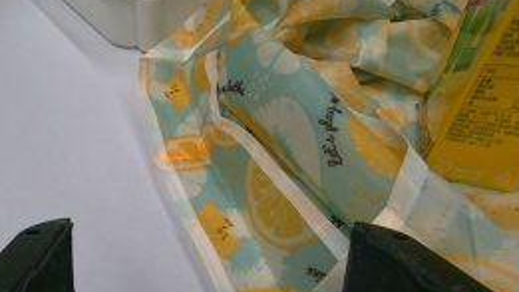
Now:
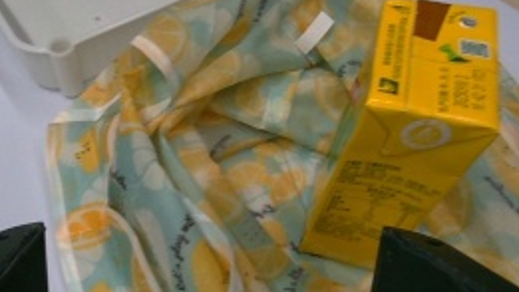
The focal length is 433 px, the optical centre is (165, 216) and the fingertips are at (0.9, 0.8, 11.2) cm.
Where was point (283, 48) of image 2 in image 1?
out of view
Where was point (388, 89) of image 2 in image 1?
out of view
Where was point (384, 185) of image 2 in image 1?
out of view
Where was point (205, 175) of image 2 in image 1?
[333, 73]
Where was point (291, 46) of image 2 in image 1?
out of view
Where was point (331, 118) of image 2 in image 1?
[426, 57]
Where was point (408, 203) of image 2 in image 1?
out of view
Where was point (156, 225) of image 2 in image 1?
[294, 108]
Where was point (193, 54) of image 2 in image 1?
out of view
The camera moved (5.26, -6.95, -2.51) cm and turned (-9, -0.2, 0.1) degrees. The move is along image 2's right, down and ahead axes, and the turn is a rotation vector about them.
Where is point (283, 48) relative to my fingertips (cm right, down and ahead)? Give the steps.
Same point in image 1: out of view, so can't triangulate
Depth ≈ 25.0 cm
Right of the camera = (x - centre x) × depth / focal length = (283 - 165) × 25.0 / 433 = 6.8 cm
Down from the camera = (y - centre y) × depth / focal length = (48 - 216) × 25.0 / 433 = -9.7 cm
From the fingertips = (right, down, depth) - fingertips = (6.8, -9.7, 25.0) - (0.9, 0.8, 11.2) = (5.9, -10.5, 13.8) cm
If I closed now, would that point be between the fingertips? no
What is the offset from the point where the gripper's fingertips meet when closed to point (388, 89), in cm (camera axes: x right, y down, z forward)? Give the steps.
Same point in image 1: out of view, so can't triangulate
Depth ≈ 13.9 cm
Right of the camera = (x - centre x) × depth / focal length = (388 - 165) × 13.9 / 433 = 7.2 cm
Down from the camera = (y - centre y) × depth / focal length = (89 - 216) × 13.9 / 433 = -4.1 cm
From the fingertips = (right, down, depth) - fingertips = (7.2, -4.1, 13.9) - (0.9, 0.8, 11.2) = (6.3, -4.9, 2.7) cm
If I closed now, would that point be between the fingertips? no
